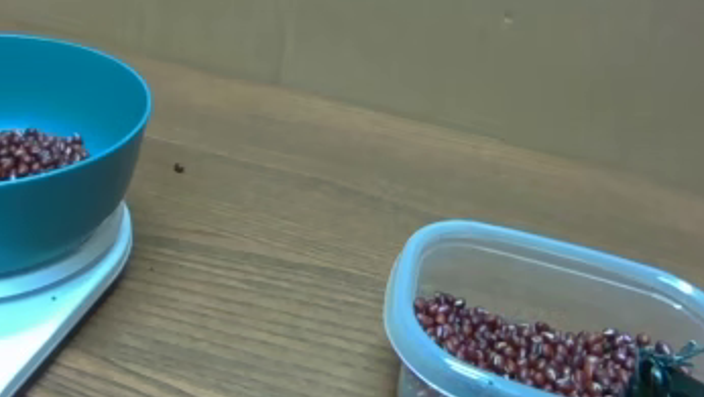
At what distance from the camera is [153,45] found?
2.095ft

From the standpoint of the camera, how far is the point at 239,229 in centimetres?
42.9

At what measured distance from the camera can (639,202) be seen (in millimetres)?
568

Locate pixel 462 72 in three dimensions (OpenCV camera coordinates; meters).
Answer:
(0.099, -0.114, 0.595)

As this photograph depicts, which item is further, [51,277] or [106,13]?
[106,13]

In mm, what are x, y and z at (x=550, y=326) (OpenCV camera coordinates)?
(103, 66, 358)

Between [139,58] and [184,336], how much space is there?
0.38 meters

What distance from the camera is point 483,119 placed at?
61.2 centimetres

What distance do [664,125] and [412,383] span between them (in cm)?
40.8

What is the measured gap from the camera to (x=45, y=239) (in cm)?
28.5

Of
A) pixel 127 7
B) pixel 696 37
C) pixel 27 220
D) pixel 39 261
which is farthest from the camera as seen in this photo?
pixel 127 7

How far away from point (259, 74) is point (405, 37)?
14.7 cm

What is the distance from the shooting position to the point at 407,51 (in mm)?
595

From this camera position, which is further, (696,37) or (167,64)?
(167,64)

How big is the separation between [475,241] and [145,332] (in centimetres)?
17.5

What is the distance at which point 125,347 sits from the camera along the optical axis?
0.33 m

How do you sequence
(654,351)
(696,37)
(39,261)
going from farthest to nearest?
(696,37)
(654,351)
(39,261)

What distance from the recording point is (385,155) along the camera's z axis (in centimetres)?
55.5

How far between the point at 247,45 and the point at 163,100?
105mm

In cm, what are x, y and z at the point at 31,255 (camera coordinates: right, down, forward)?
(-14.3, 2.5, 28.7)

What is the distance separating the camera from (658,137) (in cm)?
59.0

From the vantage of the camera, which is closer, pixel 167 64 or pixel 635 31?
pixel 635 31

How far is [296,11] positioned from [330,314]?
1.065ft
